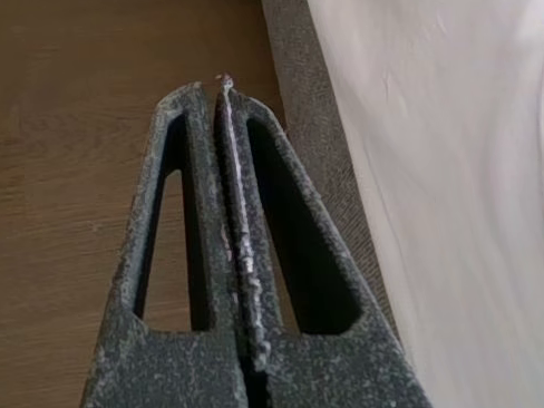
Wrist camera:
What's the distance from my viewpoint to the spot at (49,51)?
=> About 858 millimeters from the camera.
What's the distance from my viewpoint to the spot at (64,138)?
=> About 826 millimeters from the camera.
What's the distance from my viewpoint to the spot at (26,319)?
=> About 761 millimeters from the camera.
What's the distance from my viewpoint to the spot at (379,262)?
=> About 527 millimeters from the camera.
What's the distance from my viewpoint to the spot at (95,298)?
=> About 784 millimeters from the camera.
